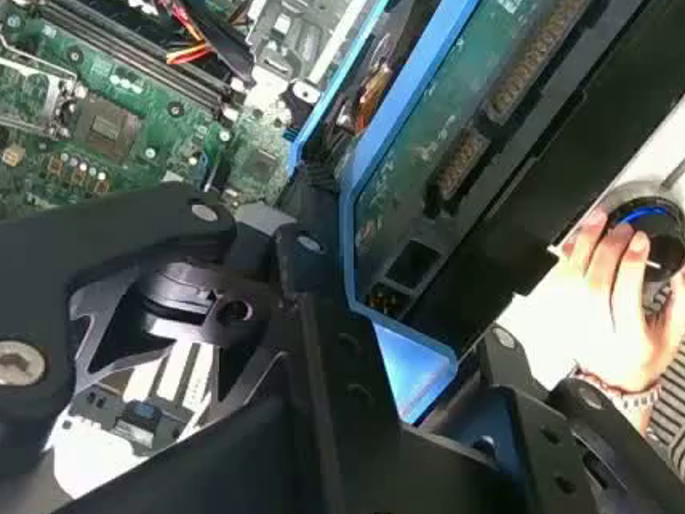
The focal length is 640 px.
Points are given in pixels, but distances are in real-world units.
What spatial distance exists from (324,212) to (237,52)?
25.1 cm

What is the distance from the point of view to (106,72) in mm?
434

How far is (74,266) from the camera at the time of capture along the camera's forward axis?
3.19 inches

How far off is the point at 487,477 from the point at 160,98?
0.413 m

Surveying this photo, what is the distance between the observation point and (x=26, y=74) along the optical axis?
41.9cm

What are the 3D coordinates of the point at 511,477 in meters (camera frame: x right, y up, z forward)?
(0.023, -0.030, 0.085)

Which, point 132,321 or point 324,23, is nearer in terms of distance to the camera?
point 132,321

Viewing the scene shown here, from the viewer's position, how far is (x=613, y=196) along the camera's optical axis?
0.494m

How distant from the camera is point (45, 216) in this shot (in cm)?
8.6

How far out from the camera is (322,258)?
0.395 feet

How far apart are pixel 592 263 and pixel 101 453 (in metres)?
0.368

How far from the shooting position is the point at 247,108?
0.448 meters

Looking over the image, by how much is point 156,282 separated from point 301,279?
0.081 feet

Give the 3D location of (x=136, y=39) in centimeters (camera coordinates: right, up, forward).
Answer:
(-13.4, 14.1, 41.0)

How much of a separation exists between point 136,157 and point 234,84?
0.103m

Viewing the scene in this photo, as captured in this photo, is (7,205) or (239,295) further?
(7,205)

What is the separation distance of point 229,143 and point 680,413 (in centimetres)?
62.9

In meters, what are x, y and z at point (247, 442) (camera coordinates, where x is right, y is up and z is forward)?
(-0.011, -0.022, 0.074)

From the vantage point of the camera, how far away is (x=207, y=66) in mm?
412

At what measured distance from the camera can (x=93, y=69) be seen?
1.422 feet

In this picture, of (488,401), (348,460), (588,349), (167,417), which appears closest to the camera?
(348,460)

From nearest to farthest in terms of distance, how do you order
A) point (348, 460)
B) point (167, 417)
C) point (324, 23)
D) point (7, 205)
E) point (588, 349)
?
point (348, 460), point (324, 23), point (167, 417), point (7, 205), point (588, 349)

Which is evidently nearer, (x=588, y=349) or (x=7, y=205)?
(x=7, y=205)
